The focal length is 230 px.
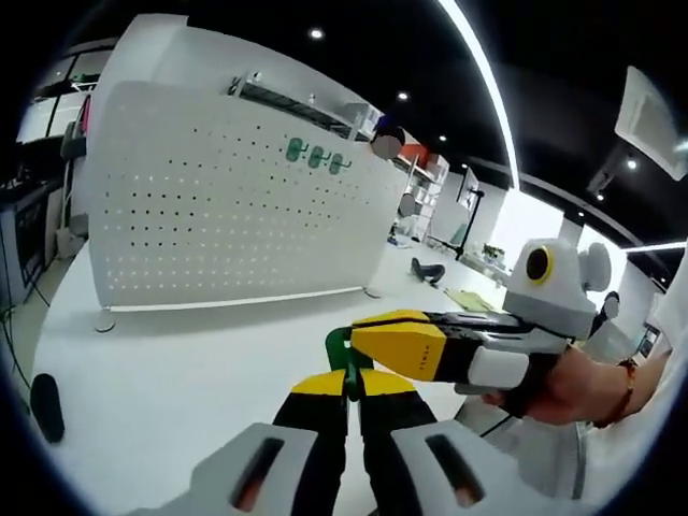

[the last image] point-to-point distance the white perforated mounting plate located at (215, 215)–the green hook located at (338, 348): 316mm
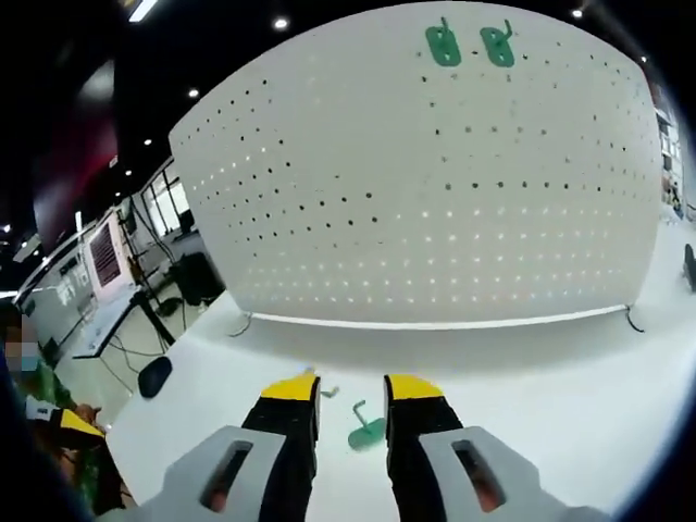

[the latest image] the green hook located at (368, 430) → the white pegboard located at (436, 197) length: 228mm
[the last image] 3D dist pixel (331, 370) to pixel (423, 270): 161mm
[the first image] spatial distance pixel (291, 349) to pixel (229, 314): 141mm
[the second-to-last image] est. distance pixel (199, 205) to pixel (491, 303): 1255mm
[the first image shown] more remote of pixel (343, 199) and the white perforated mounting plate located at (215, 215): Pixel (343, 199)
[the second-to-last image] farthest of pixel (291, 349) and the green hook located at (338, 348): Pixel (291, 349)
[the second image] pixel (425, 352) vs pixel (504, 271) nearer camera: Pixel (504, 271)
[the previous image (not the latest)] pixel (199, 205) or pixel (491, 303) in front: Pixel (199, 205)
